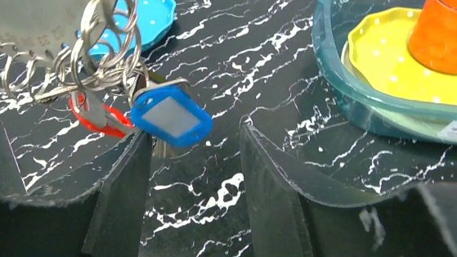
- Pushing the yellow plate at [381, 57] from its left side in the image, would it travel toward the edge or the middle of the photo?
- the edge
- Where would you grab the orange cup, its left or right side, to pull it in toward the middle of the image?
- left
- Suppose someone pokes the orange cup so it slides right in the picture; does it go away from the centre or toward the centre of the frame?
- away from the centre
